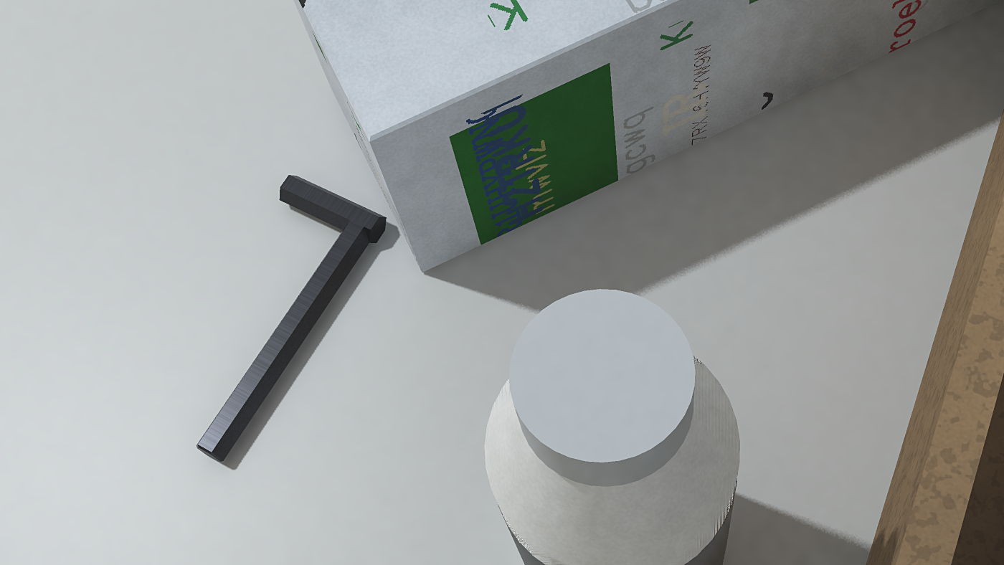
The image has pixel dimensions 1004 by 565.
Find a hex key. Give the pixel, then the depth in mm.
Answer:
(301, 311), 333 mm

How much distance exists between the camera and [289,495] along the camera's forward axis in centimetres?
31.9

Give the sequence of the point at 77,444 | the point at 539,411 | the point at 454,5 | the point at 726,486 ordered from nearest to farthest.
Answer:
the point at 539,411
the point at 726,486
the point at 454,5
the point at 77,444

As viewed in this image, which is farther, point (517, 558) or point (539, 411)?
point (517, 558)

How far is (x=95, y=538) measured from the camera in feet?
1.05

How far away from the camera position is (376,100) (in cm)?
28.6

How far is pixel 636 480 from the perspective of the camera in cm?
20.3

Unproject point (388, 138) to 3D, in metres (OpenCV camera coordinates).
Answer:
(-0.026, -0.033, 0.284)

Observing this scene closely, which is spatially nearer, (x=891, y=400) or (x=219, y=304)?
(x=891, y=400)

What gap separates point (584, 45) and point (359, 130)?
60 millimetres

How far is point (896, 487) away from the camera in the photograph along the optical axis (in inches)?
10.93

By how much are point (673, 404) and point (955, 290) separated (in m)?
0.13

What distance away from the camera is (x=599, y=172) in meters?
0.34

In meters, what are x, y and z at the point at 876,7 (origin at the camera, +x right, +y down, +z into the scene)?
(0.101, -0.074, 0.331)

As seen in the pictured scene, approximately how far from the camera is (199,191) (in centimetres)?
36.4

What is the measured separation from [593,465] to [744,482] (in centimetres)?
12.3

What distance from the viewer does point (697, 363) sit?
0.754 ft

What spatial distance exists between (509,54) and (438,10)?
23 mm
